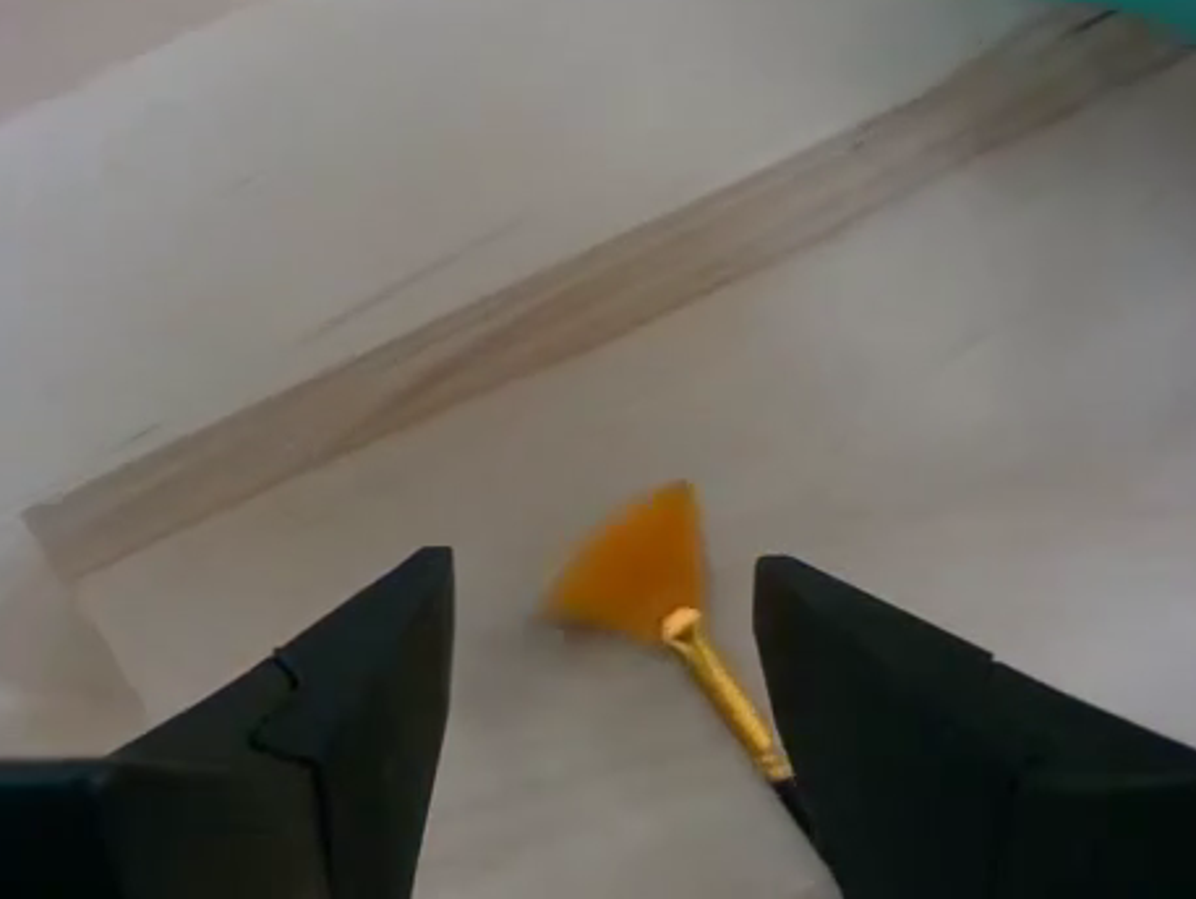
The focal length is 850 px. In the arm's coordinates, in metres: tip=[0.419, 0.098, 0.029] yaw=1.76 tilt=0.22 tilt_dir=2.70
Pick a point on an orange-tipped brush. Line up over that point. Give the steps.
Orange-tipped brush: at (630, 589)
Spot straight below the gripper: (590, 559)
Gap right in the picture ≈ 0.005 m
Gap up in the picture ≈ -0.005 m
Picture right, in the arm's axes = (cos(yaw), sin(yaw)) = (cos(1.76), sin(1.76)) = (-0.188, 0.982)
Picture up, in the arm's axes = (-sin(yaw), cos(yaw)) = (-0.982, -0.188)
Move = gap right × picture right + gap up × picture up = 0.005 × (-0.188, 0.982) + (-0.005) × (-0.982, -0.188) = (0.004, 0.006) m
New position = tip + move = (0.419, 0.098) + (0.004, 0.006) = (0.423, 0.104) m
Length of the move = √(0.004² + 0.006²) = 0.007 m
Lined up already (within 0.02 m)? 0.007 < 0.02, so yes
